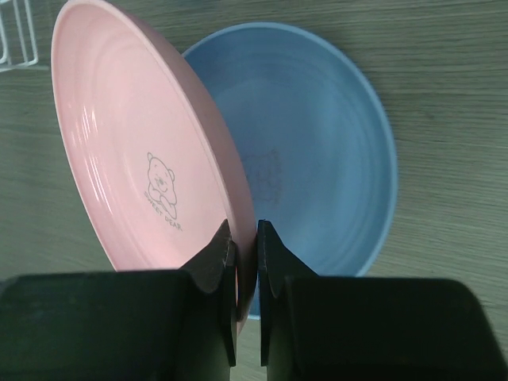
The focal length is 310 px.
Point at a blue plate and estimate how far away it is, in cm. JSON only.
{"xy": [318, 151], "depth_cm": 20.8}
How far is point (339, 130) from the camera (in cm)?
19.8
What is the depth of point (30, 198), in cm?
38.6
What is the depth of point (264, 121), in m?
0.224
